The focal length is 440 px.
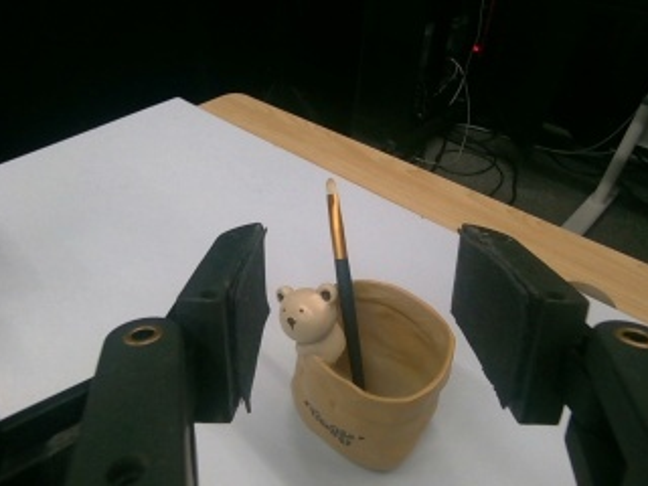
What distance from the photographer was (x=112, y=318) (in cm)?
32.3

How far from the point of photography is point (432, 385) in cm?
19.4

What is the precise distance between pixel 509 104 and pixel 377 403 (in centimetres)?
185.3

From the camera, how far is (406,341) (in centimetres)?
25.7

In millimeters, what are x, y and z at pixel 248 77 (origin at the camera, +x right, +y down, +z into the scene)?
(-247, -539, 1432)

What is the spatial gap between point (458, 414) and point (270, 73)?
1461 mm

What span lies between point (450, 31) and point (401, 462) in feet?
5.838

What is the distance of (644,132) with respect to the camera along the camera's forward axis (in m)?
1.331

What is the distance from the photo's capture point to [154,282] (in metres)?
0.351

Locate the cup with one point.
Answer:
(371, 399)

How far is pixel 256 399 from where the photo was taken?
0.274 metres

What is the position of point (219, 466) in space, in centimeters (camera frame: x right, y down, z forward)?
(-5.8, 12.5, 24.4)

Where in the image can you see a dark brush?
[341,274]

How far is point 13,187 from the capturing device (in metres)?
0.451

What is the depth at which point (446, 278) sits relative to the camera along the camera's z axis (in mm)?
351

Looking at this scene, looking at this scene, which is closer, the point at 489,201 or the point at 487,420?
the point at 487,420

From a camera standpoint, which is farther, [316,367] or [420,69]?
[420,69]

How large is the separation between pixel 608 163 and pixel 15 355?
6.407 feet

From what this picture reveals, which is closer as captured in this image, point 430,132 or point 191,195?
point 191,195
